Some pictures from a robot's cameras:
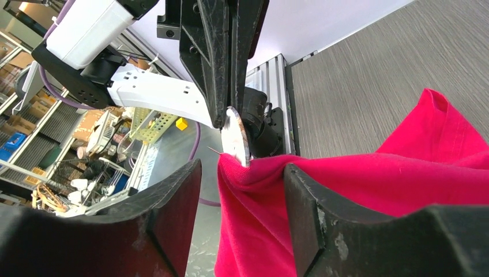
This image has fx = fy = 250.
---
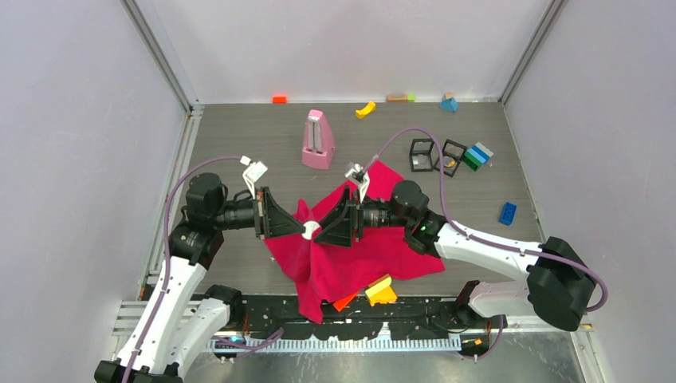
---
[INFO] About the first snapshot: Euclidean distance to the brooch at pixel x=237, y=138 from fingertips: 0.9 inches
